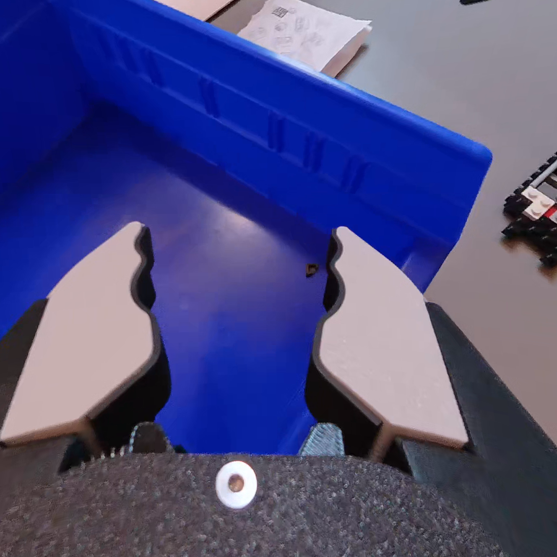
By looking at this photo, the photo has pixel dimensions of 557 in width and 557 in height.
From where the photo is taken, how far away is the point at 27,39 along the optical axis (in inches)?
7.69

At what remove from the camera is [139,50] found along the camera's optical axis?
183mm

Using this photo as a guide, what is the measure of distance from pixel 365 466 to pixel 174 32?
194 mm

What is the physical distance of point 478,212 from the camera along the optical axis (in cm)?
22.8

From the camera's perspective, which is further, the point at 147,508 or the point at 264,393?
the point at 264,393

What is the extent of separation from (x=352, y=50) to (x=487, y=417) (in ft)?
0.932

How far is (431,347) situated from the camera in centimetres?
8.2

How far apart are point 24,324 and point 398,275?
0.325 feet

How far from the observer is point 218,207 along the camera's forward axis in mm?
232

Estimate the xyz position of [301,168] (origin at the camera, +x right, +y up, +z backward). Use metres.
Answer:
(0.012, 0.061, -0.185)

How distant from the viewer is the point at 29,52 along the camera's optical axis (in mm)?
200

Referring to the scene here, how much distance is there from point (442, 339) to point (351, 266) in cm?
3.1

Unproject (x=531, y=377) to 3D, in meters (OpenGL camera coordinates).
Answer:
(0.132, -0.051, -0.201)

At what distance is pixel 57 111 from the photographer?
237 millimetres

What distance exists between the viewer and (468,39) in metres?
0.267

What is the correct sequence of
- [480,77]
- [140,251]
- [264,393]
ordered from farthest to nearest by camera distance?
[480,77] > [264,393] > [140,251]

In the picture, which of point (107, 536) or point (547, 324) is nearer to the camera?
point (107, 536)

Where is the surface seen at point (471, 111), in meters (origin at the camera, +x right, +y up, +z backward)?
(0.136, 0.120, -0.249)

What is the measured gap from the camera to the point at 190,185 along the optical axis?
23.8cm

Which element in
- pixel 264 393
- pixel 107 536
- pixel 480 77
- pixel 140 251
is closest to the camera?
pixel 107 536

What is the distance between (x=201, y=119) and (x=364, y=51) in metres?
0.159

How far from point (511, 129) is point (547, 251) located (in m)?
0.091
